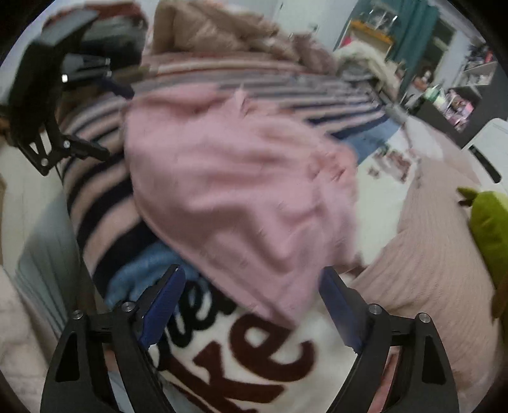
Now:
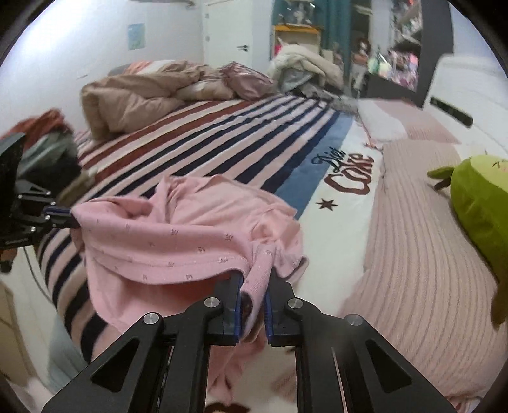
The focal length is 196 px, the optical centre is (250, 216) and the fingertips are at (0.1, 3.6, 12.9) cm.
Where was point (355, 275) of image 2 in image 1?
[390, 234]
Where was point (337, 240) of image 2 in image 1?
[378, 202]
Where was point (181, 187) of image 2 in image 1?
[254, 104]
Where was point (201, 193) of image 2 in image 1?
[269, 117]
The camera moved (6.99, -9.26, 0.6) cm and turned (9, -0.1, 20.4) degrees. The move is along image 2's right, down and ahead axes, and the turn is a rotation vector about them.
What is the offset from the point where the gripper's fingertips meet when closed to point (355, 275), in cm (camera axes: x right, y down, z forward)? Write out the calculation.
Same point in image 1: (390, 234)
Lens distortion: too large to triangulate
Estimated depth ≈ 23.4 cm
Right of the camera ≈ 14.5 cm
Down from the camera ≈ 8.2 cm
From the fingertips = (right, down, depth) - fingertips = (14.5, 8.2, 23.4) - (0.1, 3.6, 12.9) = (14.4, 4.6, 10.5) cm
Between the fingers? no
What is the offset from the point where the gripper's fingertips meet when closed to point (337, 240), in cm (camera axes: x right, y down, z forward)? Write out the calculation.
Same point in image 1: (378, 202)
Lens distortion: too large to triangulate
Estimated depth ≈ 28.2 cm
Right of the camera ≈ 13.6 cm
Down from the camera ≈ 3.9 cm
From the fingertips = (right, down, depth) - fingertips = (13.6, 3.9, 28.2) - (0.1, 3.6, 12.9) = (13.5, 0.3, 15.3) cm
Between the fingers? no
